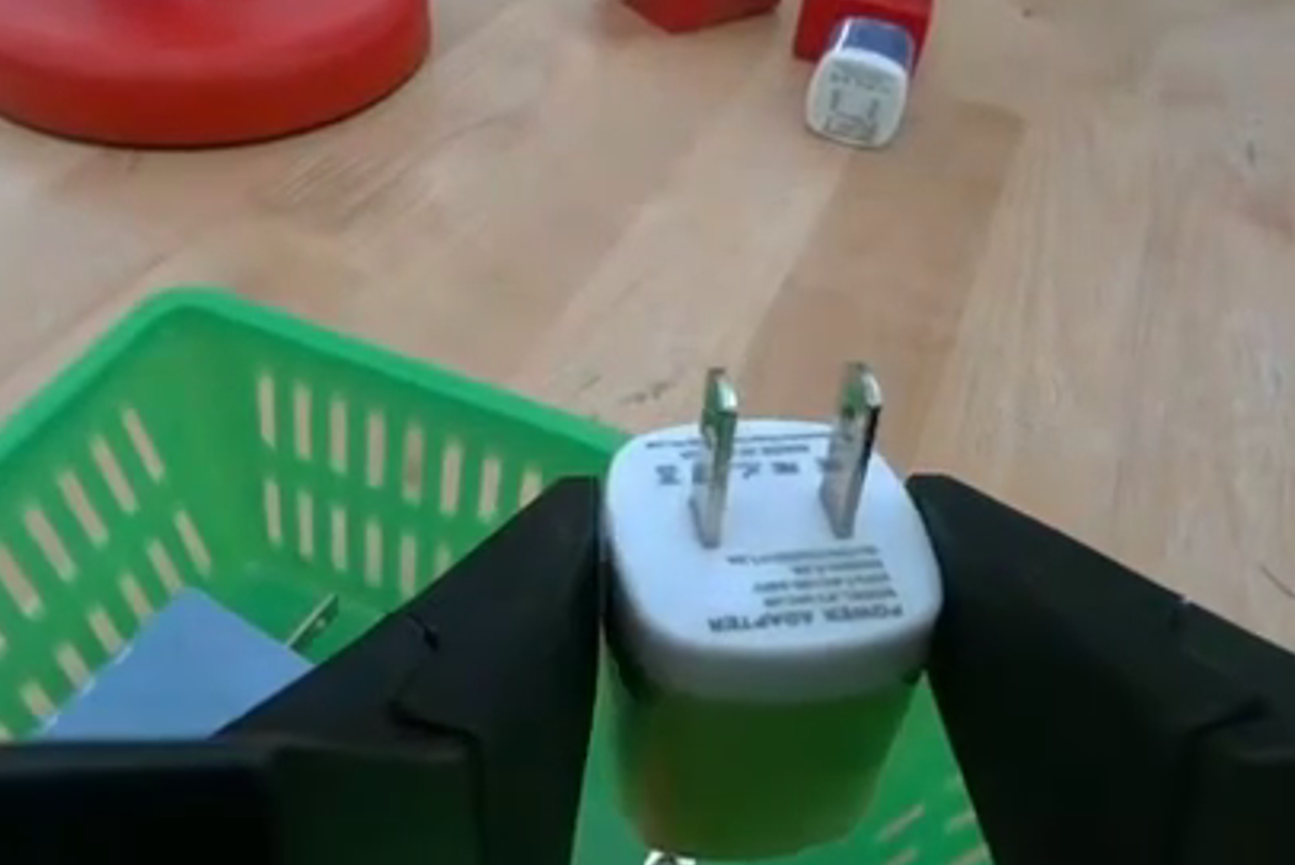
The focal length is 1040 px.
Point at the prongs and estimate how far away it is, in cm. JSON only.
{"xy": [716, 461], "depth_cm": 9.1}
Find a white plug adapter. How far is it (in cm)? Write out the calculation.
Location: (763, 608)
Edges: (604, 640), (940, 607)
Size in the image = sqrt((940 - 604)**2 + (640 - 607)**2) = 338 px
True size ~ 2.9 cm
Distance = focal length * true size / size in the image = 1040 * 2.9 / 338 = 8.9 cm
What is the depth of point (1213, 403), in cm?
26.5
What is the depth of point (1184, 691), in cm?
6.1
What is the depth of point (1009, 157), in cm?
34.3
